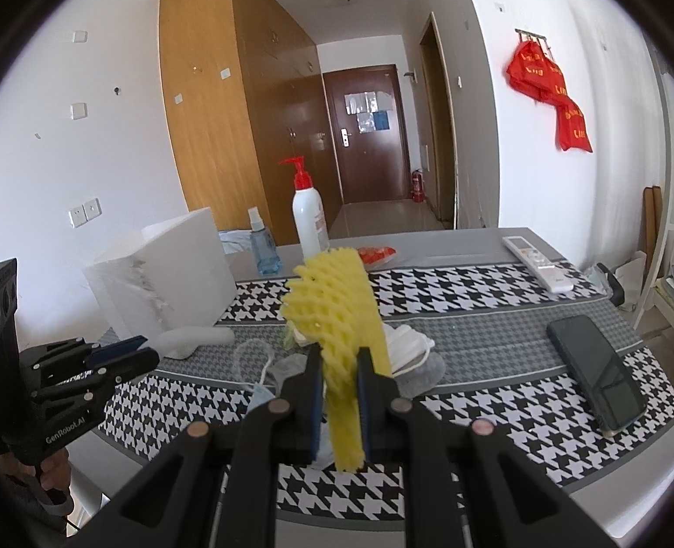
Input: At what distance from the camera does the remote at [536, 262] appear (mm)? Roughly is fine.
Output: Roughly 337 mm.
Input: At what distance from the camera does the grey cloth at [421, 374] appear (mm)? Roughly is fine.
Output: Roughly 221 mm.
Input: At what distance from the camera does the surface at [492, 362] appear (mm)? Roughly is fine.
Output: Roughly 227 mm.
Input: At what distance from the camera does the surface at [340, 490] appear (mm)? Roughly is fine.
Output: Roughly 149 mm.
Input: At what distance from the camera does the surface at [213, 154] appear (mm)? Roughly is fine.
Output: Roughly 1329 mm.
Input: At what distance from the camera does the surface at [270, 227] appear (mm)? Roughly is fine.
Output: Roughly 1510 mm.
Input: How far does the surface at [213, 170] lie from the point of view of this shot (mm)? Roughly is fine.
Output: Roughly 1381 mm.
